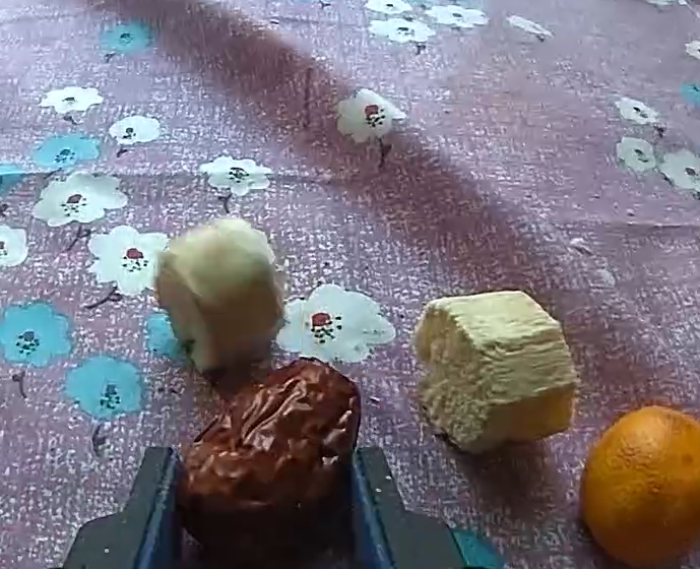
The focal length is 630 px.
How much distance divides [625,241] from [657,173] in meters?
0.05

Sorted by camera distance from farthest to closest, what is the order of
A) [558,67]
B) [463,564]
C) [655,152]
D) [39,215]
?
[558,67] → [655,152] → [39,215] → [463,564]

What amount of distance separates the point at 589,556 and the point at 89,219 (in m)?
0.15

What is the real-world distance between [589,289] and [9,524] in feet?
0.48

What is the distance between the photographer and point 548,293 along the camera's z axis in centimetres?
15.1

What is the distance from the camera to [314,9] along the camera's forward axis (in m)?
0.26

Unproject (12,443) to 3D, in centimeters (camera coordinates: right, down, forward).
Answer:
(-7.5, 3.6, 12.2)

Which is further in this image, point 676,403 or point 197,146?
point 197,146

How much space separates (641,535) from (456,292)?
78 millimetres

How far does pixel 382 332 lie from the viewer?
0.496 ft

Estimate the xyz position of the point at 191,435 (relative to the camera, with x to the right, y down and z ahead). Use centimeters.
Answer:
(-3.4, 3.3, 13.0)

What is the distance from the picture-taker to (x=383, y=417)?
0.14 m

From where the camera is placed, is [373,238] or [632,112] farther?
[632,112]

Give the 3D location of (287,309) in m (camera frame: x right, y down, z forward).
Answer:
(-0.016, 0.006, 0.154)

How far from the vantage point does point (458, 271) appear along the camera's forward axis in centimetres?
16.4

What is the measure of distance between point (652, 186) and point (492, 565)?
0.15 m

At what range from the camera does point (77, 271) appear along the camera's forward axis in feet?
0.50

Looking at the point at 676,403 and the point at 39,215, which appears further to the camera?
the point at 39,215

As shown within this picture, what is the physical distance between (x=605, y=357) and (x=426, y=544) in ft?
0.25

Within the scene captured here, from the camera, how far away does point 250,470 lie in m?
0.10

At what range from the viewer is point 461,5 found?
273 millimetres

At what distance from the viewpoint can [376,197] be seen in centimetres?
17.8

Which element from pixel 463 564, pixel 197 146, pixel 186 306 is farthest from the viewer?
pixel 197 146
